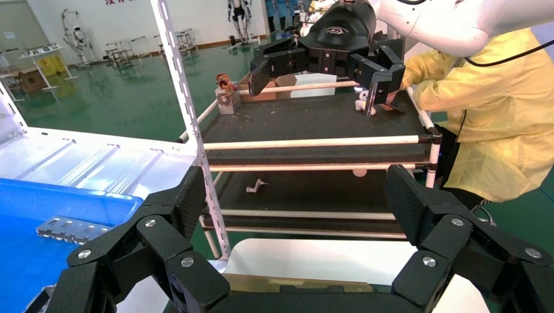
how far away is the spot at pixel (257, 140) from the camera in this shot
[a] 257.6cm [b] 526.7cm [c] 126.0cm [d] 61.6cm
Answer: c
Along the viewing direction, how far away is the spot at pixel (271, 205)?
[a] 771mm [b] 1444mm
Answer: b
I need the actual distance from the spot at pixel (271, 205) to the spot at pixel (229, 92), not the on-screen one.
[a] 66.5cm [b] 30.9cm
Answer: a
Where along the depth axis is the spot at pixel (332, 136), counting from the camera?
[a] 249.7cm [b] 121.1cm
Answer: b
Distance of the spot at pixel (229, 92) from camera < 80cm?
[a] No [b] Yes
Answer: a
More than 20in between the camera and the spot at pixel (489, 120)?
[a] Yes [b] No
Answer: a
